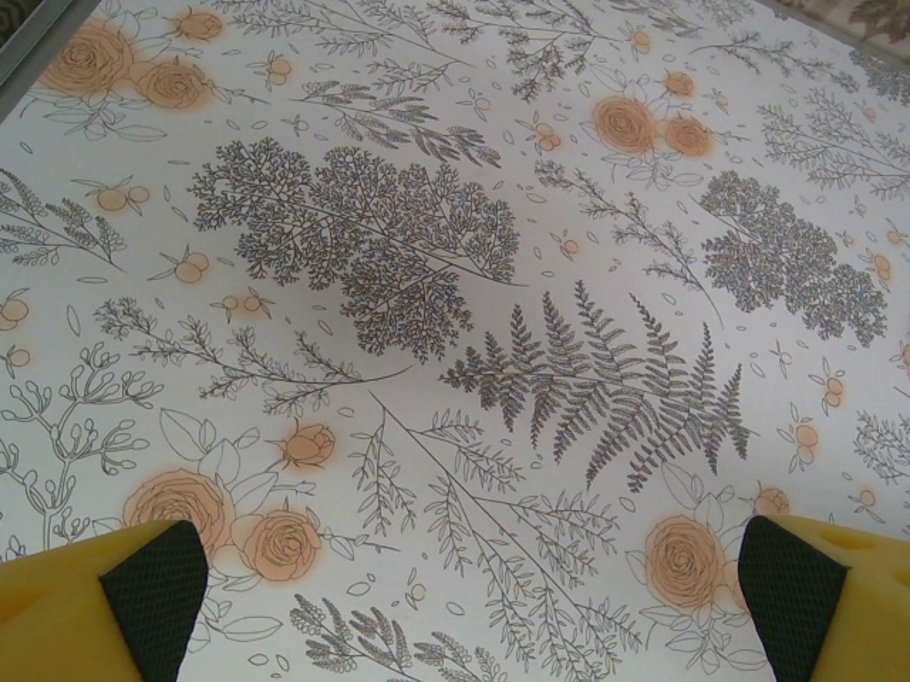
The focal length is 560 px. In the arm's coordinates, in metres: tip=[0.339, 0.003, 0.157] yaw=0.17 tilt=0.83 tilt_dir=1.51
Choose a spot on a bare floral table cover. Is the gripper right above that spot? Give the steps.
Bare floral table cover: pixel (465, 304)
Spot straight below the gripper: (383, 545)
Gap right in the picture ≈ 0.035 m
Gap up in the picture ≈ 0.108 m
Picture right, in the arm's axes = (cos(yaw), sin(yaw)) = (cos(0.17), sin(0.17)) = (0.986, 0.169)
Picture up, in the arm's axes = (-sin(yaw), cos(yaw)) = (-0.169, 0.986)
Move = gap right × picture right + gap up × picture up = 0.035 × (0.986, 0.169) + 0.108 × (-0.169, 0.986) = (0.016, 0.112) m
New position = tip + move = (0.339, 0.003) + (0.016, 0.112) = (0.355, 0.115) m
Length of the move = √(0.016² + 0.112²) = 0.113 m
Lined up (within 0.02 m)? 0.113 ≥ 0.02, so no
